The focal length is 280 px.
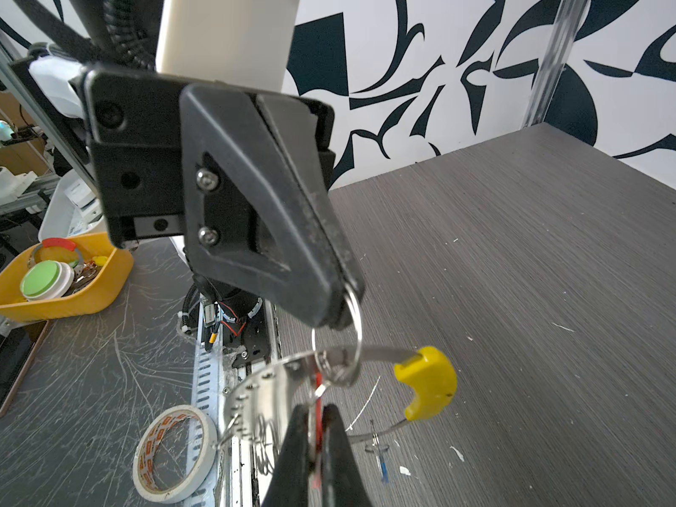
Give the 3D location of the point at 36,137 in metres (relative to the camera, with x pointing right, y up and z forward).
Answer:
(-0.895, 0.326, 0.772)

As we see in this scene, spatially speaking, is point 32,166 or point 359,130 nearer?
point 359,130

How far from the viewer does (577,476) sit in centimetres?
29.9

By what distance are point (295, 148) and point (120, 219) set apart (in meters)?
0.077

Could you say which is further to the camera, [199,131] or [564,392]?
[564,392]

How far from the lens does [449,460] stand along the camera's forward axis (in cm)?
31.5

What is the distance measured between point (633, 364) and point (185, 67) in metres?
0.510

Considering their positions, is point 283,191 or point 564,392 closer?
point 283,191

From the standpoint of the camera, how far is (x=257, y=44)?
11.0cm

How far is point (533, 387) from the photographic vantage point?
0.355 m

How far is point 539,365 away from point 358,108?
1.796 ft

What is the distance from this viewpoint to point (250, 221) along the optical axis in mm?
111

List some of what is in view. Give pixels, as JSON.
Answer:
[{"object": "small metal ring", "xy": [356, 334]}, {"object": "red key", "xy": [318, 382]}]

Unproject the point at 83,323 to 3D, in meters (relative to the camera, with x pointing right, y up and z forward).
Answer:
(-0.469, -0.120, 0.484)

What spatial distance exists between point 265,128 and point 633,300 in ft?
1.750

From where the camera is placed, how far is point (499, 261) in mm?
478

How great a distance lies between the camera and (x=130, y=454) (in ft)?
1.111

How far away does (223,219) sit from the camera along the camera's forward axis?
10.3cm
